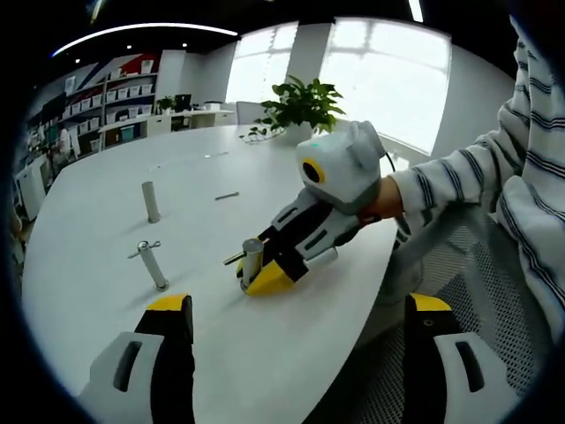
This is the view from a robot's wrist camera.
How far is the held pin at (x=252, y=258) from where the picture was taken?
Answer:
~16.1 centimeters
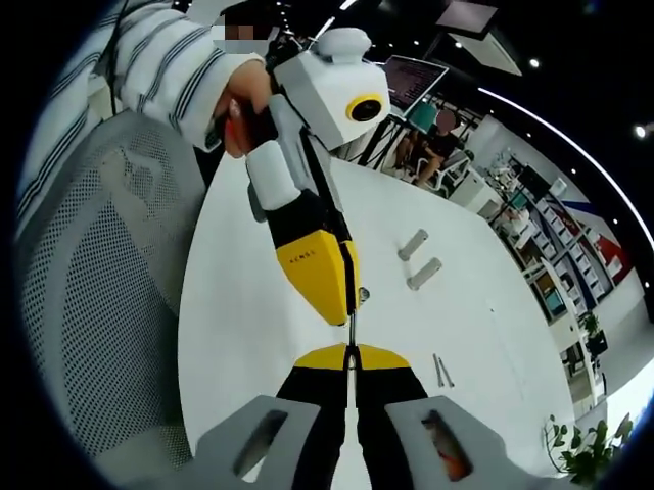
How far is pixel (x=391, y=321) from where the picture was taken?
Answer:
~27.9 centimeters
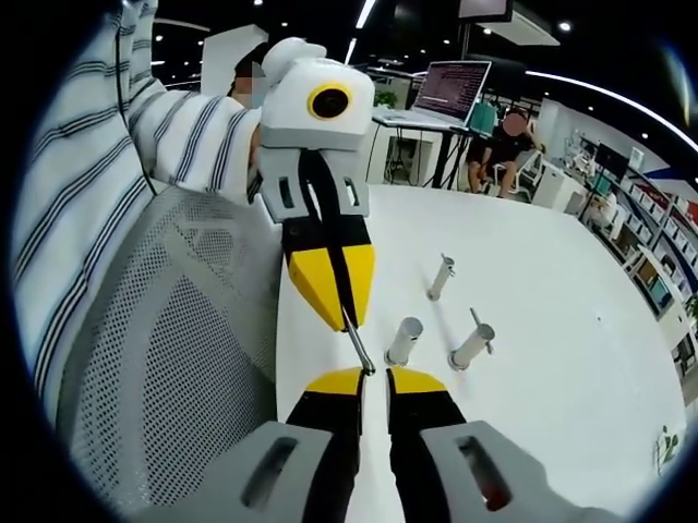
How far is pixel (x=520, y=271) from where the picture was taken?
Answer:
~36.3 centimeters
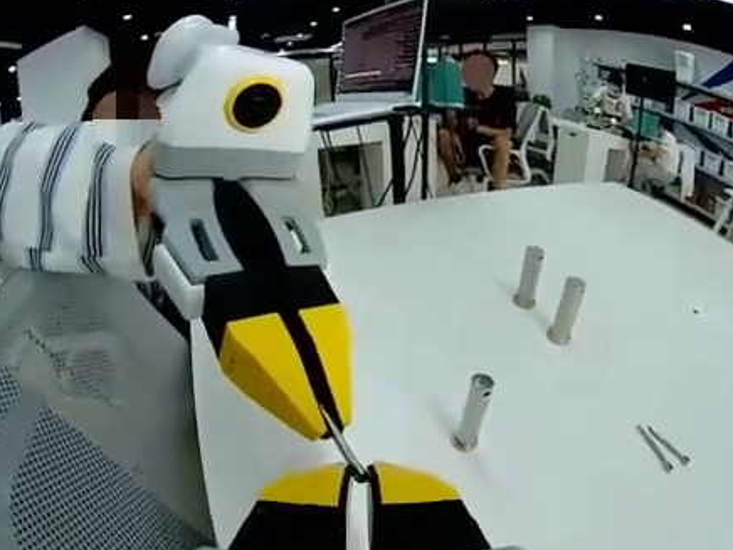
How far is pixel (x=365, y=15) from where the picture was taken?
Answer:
~70.2 centimeters
